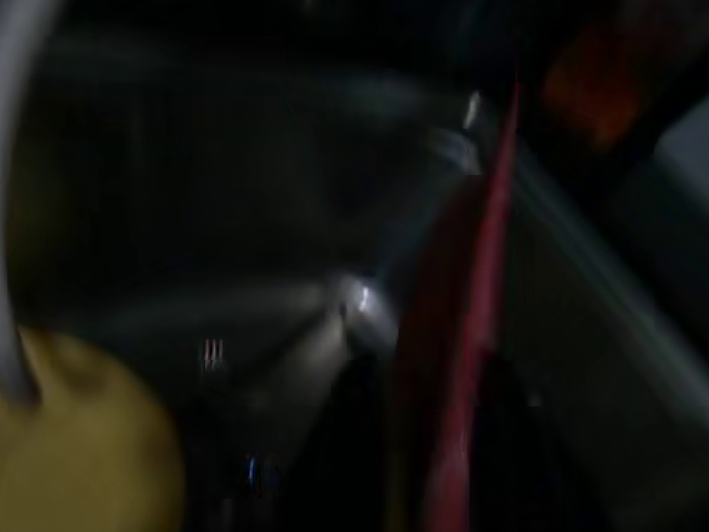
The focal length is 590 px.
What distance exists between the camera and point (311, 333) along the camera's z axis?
518mm

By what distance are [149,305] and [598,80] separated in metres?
0.423

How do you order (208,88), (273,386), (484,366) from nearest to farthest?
(484,366)
(208,88)
(273,386)

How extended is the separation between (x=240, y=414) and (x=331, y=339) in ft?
0.385

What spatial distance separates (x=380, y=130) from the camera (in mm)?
430

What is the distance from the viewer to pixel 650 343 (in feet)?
1.325

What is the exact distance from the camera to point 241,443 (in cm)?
42.2

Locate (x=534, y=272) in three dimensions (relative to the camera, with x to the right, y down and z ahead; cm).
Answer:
(14.3, 0.5, 45.9)

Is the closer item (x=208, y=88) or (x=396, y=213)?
(x=208, y=88)

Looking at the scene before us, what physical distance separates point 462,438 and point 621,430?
37.7cm

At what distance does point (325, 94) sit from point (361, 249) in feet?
0.571

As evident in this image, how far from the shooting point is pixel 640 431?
0.391m

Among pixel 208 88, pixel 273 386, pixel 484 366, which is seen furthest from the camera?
pixel 273 386

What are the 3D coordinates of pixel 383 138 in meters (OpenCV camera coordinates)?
(0.021, -0.094, 0.436)

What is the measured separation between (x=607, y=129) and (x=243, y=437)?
41.2 centimetres

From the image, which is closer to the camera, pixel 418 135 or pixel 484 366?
pixel 484 366

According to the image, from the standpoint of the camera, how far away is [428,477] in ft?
0.253

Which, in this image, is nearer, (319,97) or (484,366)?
(484,366)

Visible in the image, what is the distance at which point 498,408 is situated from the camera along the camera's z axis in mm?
80

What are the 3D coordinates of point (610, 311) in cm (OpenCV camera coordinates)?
(18.8, 3.3, 42.1)

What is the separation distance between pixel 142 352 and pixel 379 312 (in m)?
0.214

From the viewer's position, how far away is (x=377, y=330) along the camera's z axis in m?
0.545

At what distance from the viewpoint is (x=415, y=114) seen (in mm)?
445
